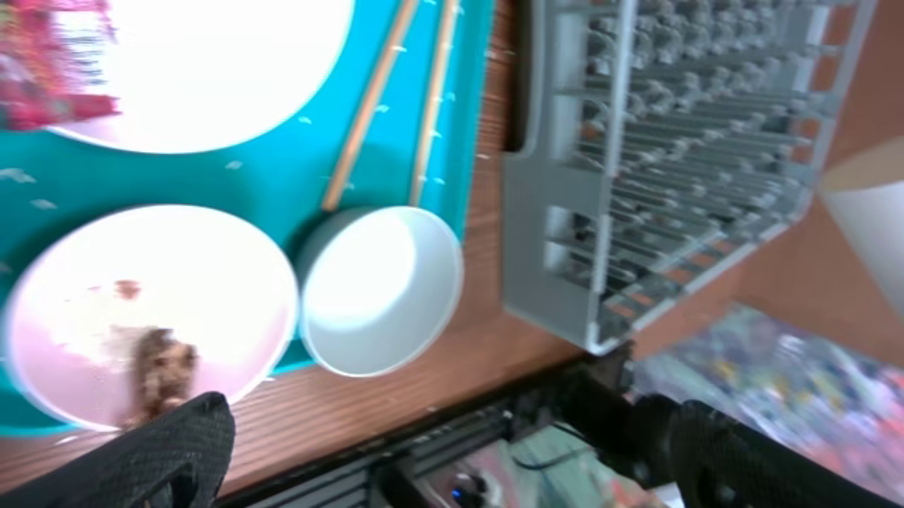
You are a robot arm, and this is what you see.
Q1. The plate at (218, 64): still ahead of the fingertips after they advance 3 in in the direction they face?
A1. yes

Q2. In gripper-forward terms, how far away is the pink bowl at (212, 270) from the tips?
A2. 6.2 in

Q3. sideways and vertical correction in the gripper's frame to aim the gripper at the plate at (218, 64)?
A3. left 4.7 in, up 2.3 in

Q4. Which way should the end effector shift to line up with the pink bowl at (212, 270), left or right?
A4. left

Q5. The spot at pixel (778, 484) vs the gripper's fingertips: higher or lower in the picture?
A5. lower

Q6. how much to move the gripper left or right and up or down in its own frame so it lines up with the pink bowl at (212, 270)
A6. left 5.4 in, down 1.9 in

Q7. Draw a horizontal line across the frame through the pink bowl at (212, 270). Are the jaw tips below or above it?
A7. below

